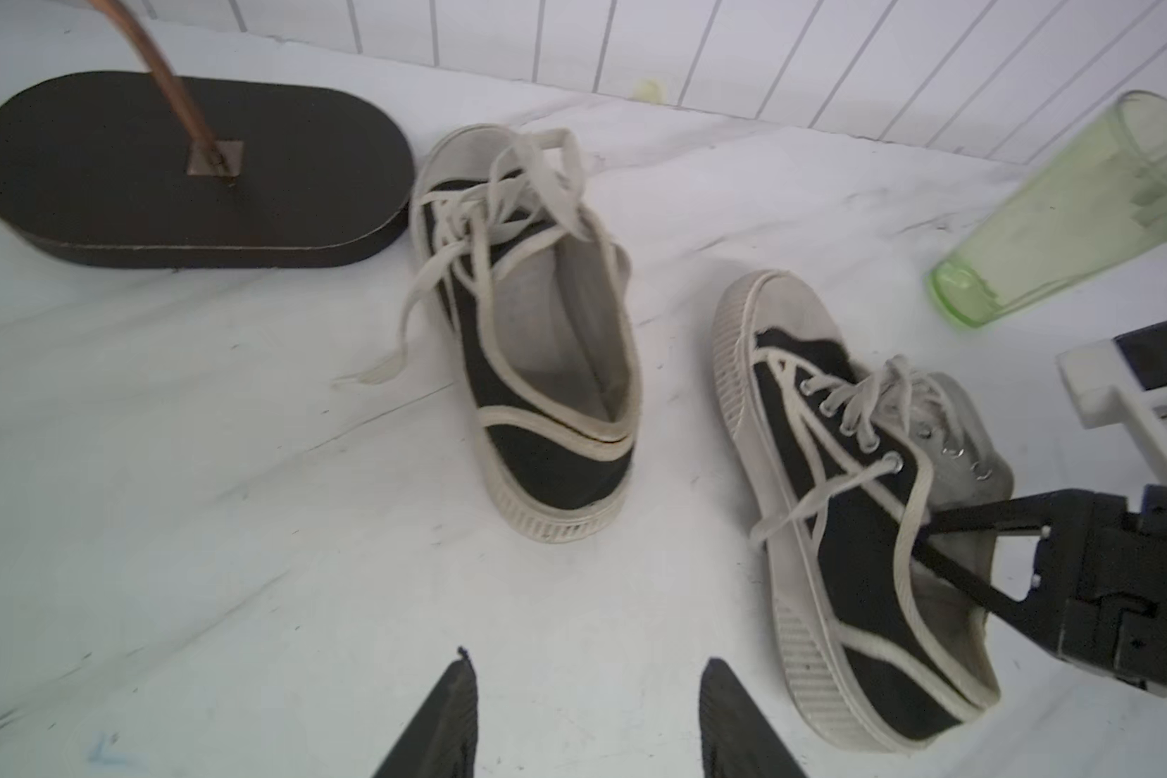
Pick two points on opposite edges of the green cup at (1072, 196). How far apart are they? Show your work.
Actual size ≈ 7.6 cm
Opposite edges: (1054, 155), (1104, 271)
Apparent size = √((1104 - 1054)² + (271 - 155)²) = 126 px
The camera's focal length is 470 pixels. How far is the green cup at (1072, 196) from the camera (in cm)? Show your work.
Distance = focal length × actual size / apparent size = 470 × 7.6 / 126 = 28.3 cm
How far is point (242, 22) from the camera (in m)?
0.337
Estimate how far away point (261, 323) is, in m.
0.259
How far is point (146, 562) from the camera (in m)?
0.213
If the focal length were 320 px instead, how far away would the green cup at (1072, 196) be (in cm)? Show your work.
Distance = focal length × actual size / apparent size = 320 × 7.6 / 126 = 19.3 cm
